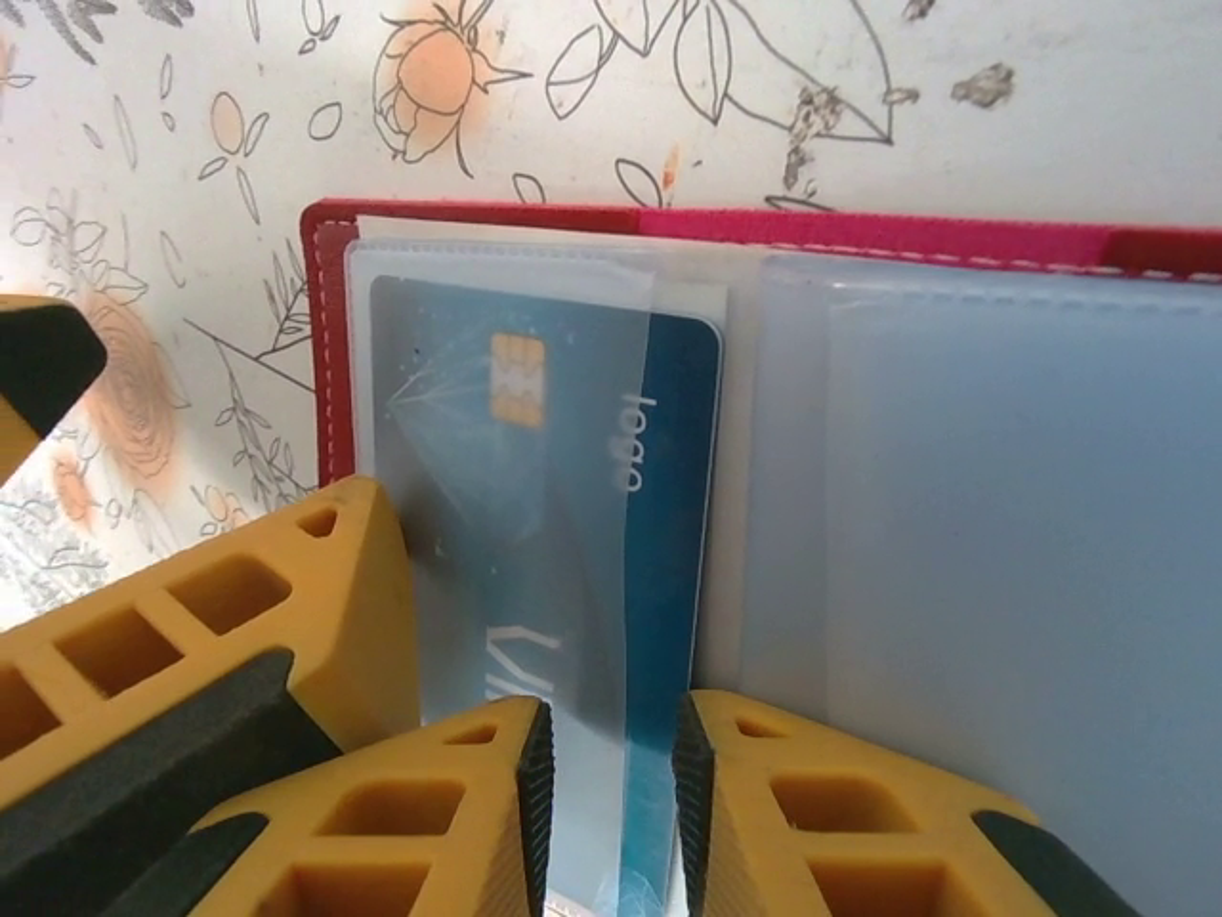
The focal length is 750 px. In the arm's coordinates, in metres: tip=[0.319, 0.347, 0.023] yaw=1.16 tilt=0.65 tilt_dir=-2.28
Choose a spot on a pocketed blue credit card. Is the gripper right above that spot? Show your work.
Pocketed blue credit card: pixel (545, 428)
Going straight down, the gripper lands at: (645, 706)
Offset right in the image ≈ -0.015 m
Offset up in the image ≈ 0.036 m
Image right, in the arm's axes = (cos(yaw), sin(yaw)) = (cos(1.16), sin(1.16)) = (0.399, 0.917)
Image up, in the arm's axes = (-sin(yaw), cos(yaw)) = (-0.917, 0.399)
Move = offset right × image right + offset up × image up = -0.015 × (0.399, 0.917) + 0.036 × (-0.917, 0.399) = (-0.039, 0.001) m
Target = tip + move = (0.319, 0.347) + (-0.039, 0.001) = (0.280, 0.348) m
Distance to move = √((-0.039)² + 0.001²) = 0.039 m
Lined up (within 0.02 m)? 0.039 ≥ 0.02, so no
